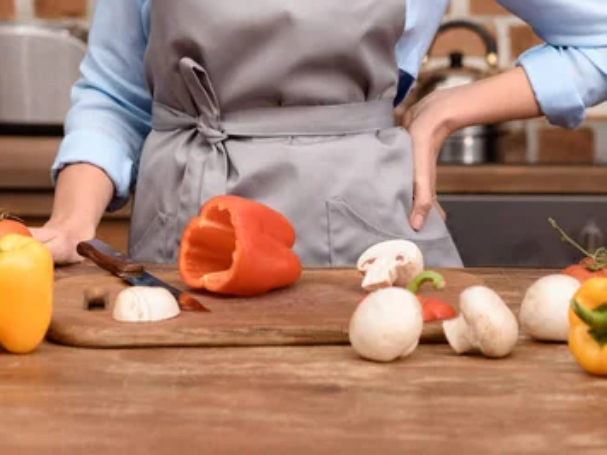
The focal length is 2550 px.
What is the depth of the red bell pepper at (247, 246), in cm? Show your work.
Opposite edges: (178, 259), (300, 260)
Actual span across the view ≈ 13.0 cm
Apparent span = √((300 - 178)² + (260 - 259)²) = 122 px
Distance = focal length · actual span / apparent span = 2550 · 13.0 / 122 = 271.7 cm
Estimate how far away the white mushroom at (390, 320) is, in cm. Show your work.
Opposite edges: (385, 287), (385, 362)
Actual span across the view ≈ 7.4 cm
Apparent span = 362 - 287 = 75 px
Distance = focal length · actual span / apparent span = 2550 · 7.4 / 75 = 251.6 cm
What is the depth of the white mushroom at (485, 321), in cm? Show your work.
Opposite edges: (442, 325), (518, 325)
Actual span across the view ≈ 7.6 cm
Apparent span = 518 - 442 = 76 px
Distance = focal length · actual span / apparent span = 2550 · 7.6 / 76 = 255.0 cm
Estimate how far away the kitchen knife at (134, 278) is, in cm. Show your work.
Opposite edges: (79, 242), (197, 312)
Actual span across the view ≈ 14.8 cm
Apparent span = √((197 - 79)² + (312 - 242)²) = 137 px
Distance = focal length · actual span / apparent span = 2550 · 14.8 / 137 = 275.5 cm
